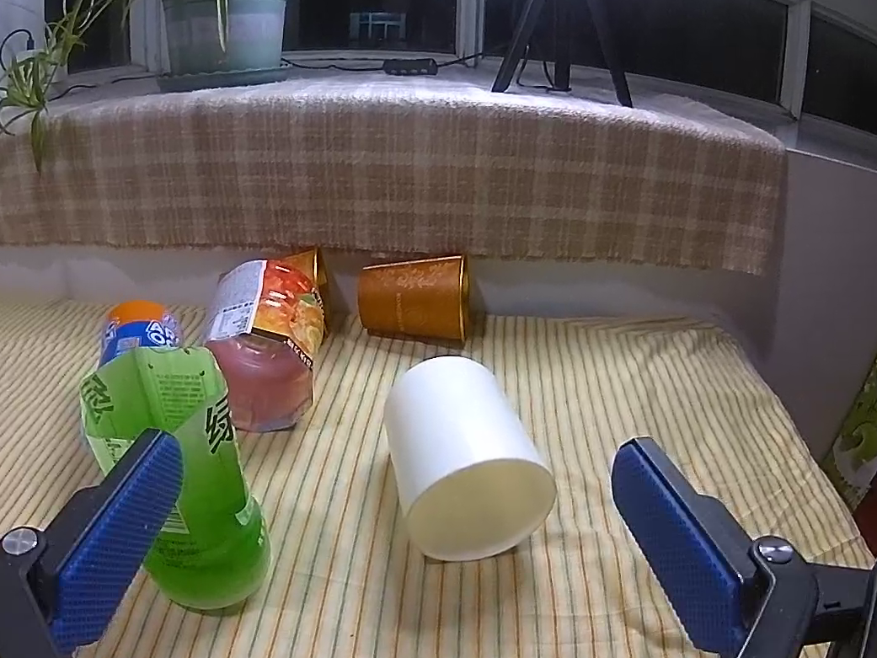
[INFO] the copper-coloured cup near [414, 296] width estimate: 6.3 centimetres
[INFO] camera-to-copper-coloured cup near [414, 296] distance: 40.4 centimetres
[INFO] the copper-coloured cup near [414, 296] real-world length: 8.9 centimetres
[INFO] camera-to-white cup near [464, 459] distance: 21.3 centimetres
